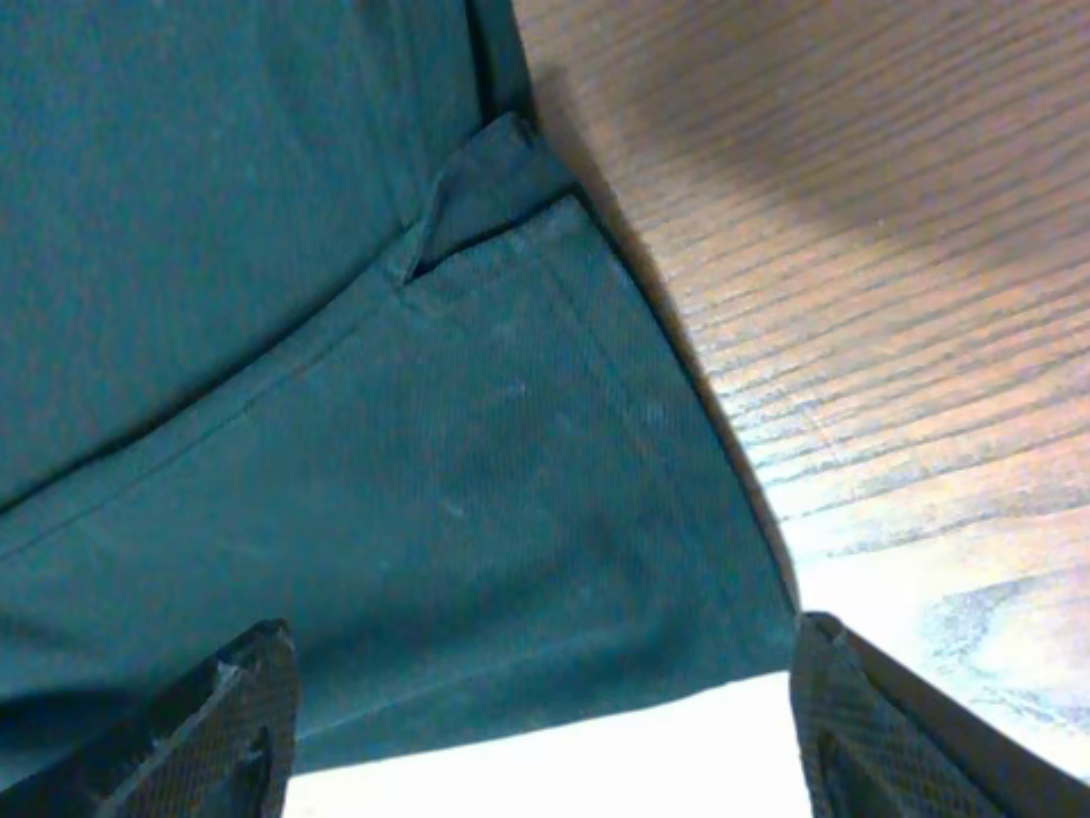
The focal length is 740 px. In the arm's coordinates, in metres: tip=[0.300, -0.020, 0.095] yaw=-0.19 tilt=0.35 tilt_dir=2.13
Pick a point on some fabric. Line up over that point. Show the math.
Fabric: pixel (255, 376)
Going straight down, the gripper lands at: (637, 470)
Error right in the image: about -0.113 m
Error up in the image: about 0.021 m
Image right, in the arm's axes = (cos(yaw), sin(yaw)) = (cos(-0.19), sin(-0.19)) = (0.982, -0.189)
Image up, in the arm's axes = (-sin(yaw), cos(yaw)) = (0.189, 0.982)
Move = error right * image right + error up * image up = -0.113 * (0.982, -0.189) + 0.021 * (0.189, 0.982) = (-0.107, 0.042) m
New position = tip + move = (0.300, -0.020) + (-0.107, 0.042) = (0.193, 0.022) m
Length of the move = sqrt((-0.107)^2 + 0.042^2) = 0.115 m
Lined up already (within 0.02 m)? 0.115 >= 0.02, so no
